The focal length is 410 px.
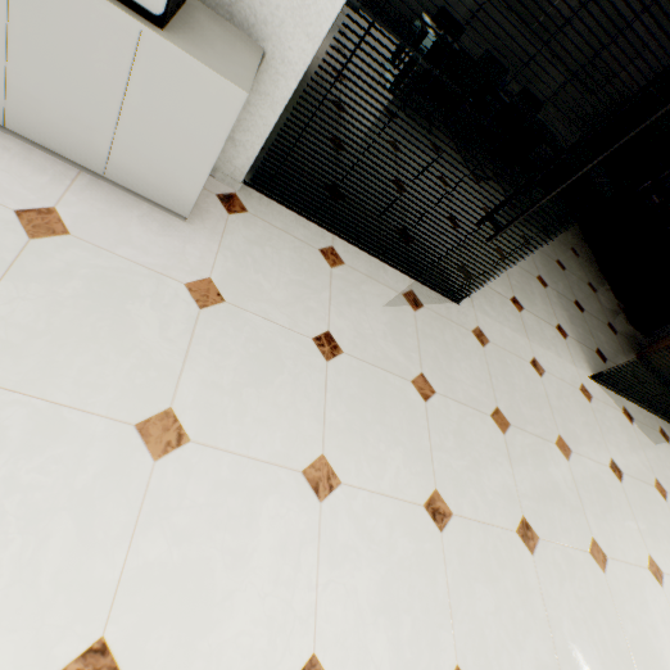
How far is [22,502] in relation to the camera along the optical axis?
122 centimetres

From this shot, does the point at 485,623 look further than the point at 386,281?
No

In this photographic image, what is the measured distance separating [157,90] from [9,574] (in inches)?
69.9

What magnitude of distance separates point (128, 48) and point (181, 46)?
0.20 meters

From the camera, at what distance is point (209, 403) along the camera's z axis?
1757 millimetres

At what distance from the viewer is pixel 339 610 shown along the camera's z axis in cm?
167

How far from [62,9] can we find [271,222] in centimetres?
141

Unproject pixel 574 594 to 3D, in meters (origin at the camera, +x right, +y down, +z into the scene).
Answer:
(1.41, 1.55, 2.58)

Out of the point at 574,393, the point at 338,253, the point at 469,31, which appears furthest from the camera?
the point at 469,31

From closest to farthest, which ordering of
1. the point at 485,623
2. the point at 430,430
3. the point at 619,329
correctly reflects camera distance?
1. the point at 485,623
2. the point at 430,430
3. the point at 619,329

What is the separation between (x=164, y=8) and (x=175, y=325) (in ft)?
4.00

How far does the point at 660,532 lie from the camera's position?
11.9 feet

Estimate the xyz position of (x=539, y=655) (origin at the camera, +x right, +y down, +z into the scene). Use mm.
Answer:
(1026, 1619, 2185)

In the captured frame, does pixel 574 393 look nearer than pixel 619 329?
Yes

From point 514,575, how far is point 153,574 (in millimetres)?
1948

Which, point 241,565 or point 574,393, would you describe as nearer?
point 241,565

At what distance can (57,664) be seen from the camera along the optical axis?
111 cm

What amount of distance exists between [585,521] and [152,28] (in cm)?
380

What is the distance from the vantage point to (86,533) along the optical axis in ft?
4.21

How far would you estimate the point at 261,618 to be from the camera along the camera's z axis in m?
1.48

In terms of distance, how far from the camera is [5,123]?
1.73m

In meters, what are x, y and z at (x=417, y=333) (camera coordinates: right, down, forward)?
(0.58, -0.01, 2.97)

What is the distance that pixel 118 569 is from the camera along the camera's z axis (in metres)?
1.29
